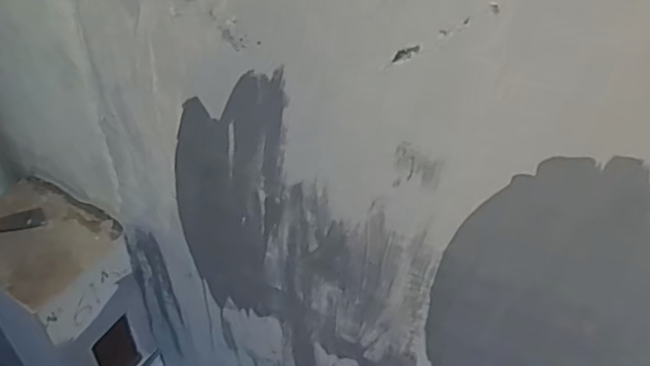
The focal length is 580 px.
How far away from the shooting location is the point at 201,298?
1.087 metres

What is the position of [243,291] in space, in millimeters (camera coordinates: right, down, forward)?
(-143, 187, 990)

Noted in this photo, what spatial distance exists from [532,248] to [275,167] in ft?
1.022

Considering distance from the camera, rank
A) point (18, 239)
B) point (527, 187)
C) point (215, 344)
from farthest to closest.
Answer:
point (215, 344) > point (18, 239) > point (527, 187)

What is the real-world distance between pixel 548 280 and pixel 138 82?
55.4 centimetres

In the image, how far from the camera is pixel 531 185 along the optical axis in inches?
22.36

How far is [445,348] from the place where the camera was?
789mm

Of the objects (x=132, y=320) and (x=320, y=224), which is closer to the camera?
(x=320, y=224)

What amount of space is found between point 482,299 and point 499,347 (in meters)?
0.089

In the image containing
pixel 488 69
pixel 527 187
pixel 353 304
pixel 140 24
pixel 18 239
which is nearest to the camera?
pixel 488 69

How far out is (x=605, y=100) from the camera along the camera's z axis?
0.489 m

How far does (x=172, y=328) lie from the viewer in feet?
4.070

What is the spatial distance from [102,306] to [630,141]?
3.100 feet

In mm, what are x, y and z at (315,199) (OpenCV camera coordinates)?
(-16, 21, 735)

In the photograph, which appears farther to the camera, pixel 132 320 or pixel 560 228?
pixel 132 320

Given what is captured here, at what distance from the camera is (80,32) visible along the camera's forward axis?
76.7 cm

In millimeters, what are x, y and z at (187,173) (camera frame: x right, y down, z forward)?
(-206, -13, 847)

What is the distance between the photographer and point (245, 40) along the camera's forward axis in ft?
2.077

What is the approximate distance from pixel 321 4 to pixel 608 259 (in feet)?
1.170

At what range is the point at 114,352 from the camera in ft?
4.003

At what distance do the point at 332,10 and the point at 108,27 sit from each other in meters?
0.336

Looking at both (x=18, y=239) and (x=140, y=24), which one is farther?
(x=18, y=239)

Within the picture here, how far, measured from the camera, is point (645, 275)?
0.562 meters
